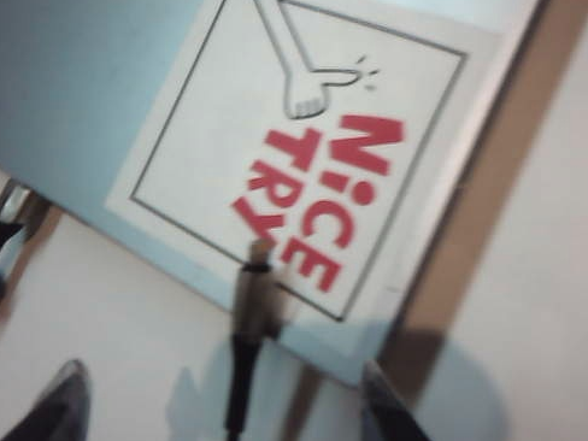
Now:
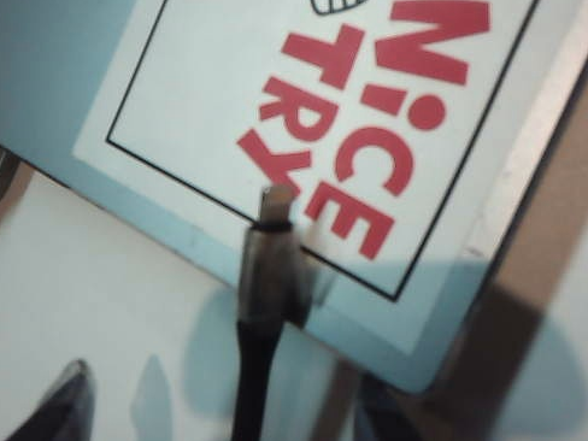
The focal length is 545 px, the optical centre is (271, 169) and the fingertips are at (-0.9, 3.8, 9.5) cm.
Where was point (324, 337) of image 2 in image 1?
[292, 347]
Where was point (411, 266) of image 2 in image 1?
[352, 298]
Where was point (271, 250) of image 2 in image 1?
[256, 284]
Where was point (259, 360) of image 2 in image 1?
[246, 362]
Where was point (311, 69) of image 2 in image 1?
[285, 156]
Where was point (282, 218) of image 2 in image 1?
[264, 262]
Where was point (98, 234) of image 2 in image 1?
[115, 268]
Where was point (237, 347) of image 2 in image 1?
[232, 354]
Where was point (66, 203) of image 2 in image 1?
[93, 242]
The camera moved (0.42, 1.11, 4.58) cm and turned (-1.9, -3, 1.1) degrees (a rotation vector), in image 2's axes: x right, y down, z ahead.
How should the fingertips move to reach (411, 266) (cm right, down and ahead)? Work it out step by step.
Match in image 1: (352, 298)
Lens distortion: small
Corrected for the turn = (352, 298) rotated by (1.9, 3, -1.1) degrees = (383, 278)
Parallax in x = 383 − 411 = -28 px
Pixels from centre = 383 − 271 = 112 px
Depth = (focal length × move right − pixels from centre × move ahead) ÷ parallax = (545 × 0.42 − 112 × 4.58) ÷ (-28) = (228.9 − 512.96) ÷ (-28) = -284.06 ÷ (-28) = 10.1 cm
Right of the camera = (x − centre x) × depth ÷ focal length = (411 − 271) × 10.1 ÷ 545 = 2.6 cm
Down from the camera = (y − centre y) × depth ÷ focal length = (266 − 169) × 10.1 ÷ 545 = 1.8 cm
Offset = (right, down, depth) − fingertips = (2.6, 1.8, 10.1) − (-0.9, 3.8, 9.5) = (3.5, -2.0, 0.6) cm
Would closing now pinch that exact spot? no
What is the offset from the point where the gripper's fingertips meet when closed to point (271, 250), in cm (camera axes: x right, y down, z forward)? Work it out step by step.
Match in image 1: (256, 284)
Lens distortion: small
Corrected for the turn = (256, 284) rotated by (1.9, 3, -1.1) degrees = (287, 265)
Parallax in x = 287 − 271 = 16 px
Pixels from centre = 287 − 271 = 16 px
Depth = (focal length × move right − pixels from centre × move ahead) ÷ parallax = (545 × 0.42 − 16 × 4.58) ÷ 16 = (228.9 − 73.28) ÷ 16 = 155.62 ÷ 16 = 9.7 cm
Right of the camera = (x − centre x) × depth ÷ focal length = (271 − 271) × 9.7 ÷ 545 = 0.0 cm
Down from the camera = (y − centre y) × depth ÷ focal length = (250 − 169) × 9.7 ÷ 545 = 1.4 cm
Offset = (right, down, depth) − fingertips = (0.0, 1.4, 9.7) − (-0.9, 3.8, 9.5) = (0.9, -2.4, 0.2) cm
Would closing now pinch that exact spot? no
